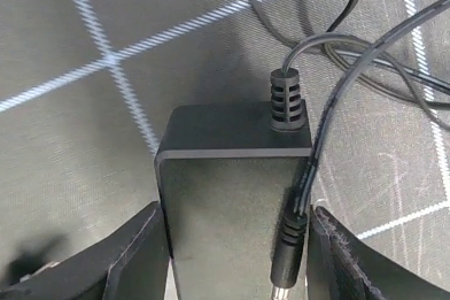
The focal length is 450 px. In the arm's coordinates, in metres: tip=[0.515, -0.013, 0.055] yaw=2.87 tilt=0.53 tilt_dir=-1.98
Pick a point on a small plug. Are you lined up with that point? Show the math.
Small plug: at (293, 225)
Going straight down, the gripper lands at: (236, 213)
Offset right in the picture ≈ 0.015 m
Offset up in the picture ≈ 0.006 m (as if seen from straight overhead; perspective puts the point's pixel below the landing spot)
Picture right, in the arm's axes = (cos(yaw), sin(yaw)) = (cos(2.87), sin(2.87)) = (-0.963, 0.268)
Picture up, in the arm's axes = (-sin(yaw), cos(yaw)) = (-0.268, -0.963)
Move = offset right × picture right + offset up × picture up = 0.015 × (-0.963, 0.268) + 0.006 × (-0.268, -0.963) = (-0.016, -0.002) m
New position = tip + move = (0.515, -0.013) + (-0.016, -0.002) = (0.499, -0.015) m
Length of the move = √((-0.016)² + (-0.002)²) = 0.016 m
Lined up (within 0.02 m)? 0.016 < 0.02, so yes
